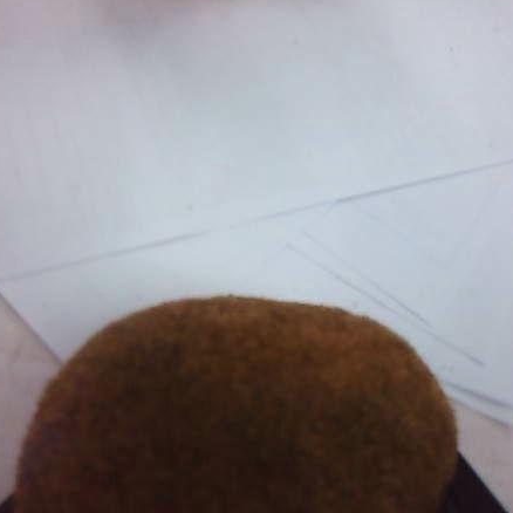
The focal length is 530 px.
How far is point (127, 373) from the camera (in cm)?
8.3
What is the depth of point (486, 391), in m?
0.144
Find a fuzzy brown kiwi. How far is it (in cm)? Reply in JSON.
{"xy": [237, 414], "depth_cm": 8.0}
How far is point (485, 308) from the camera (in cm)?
15.7
